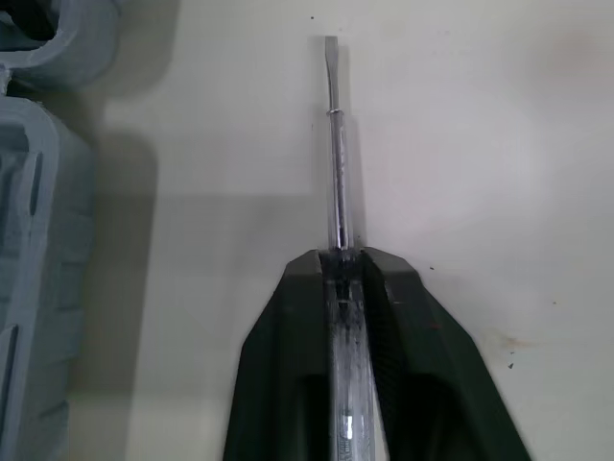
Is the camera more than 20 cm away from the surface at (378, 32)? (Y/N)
N

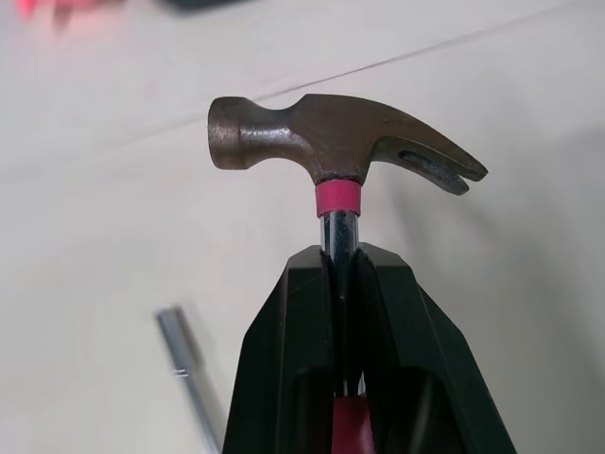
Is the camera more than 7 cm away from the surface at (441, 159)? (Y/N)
Y

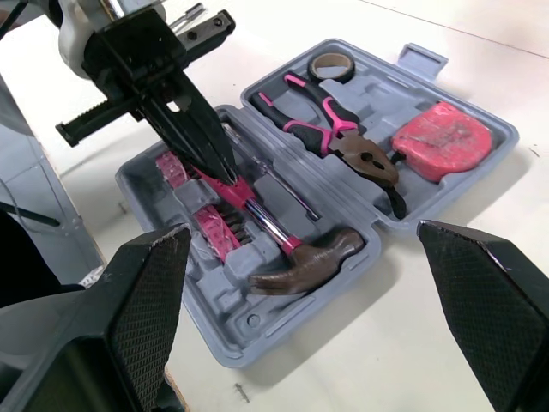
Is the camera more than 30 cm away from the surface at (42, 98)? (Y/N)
Y

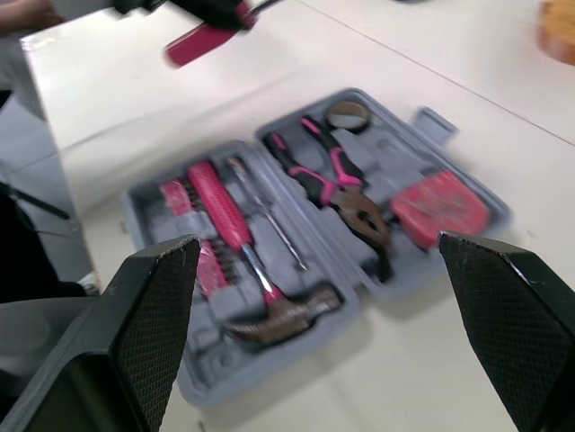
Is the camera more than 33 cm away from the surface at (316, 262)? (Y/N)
N

